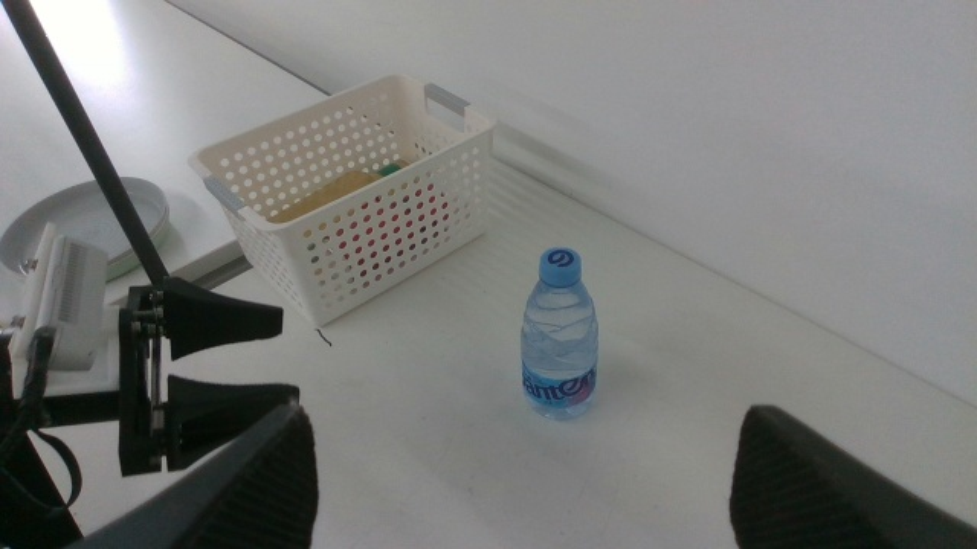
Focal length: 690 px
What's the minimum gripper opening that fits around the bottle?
Approximately 2.4 in.
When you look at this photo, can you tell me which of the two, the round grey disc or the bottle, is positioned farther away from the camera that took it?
The round grey disc.
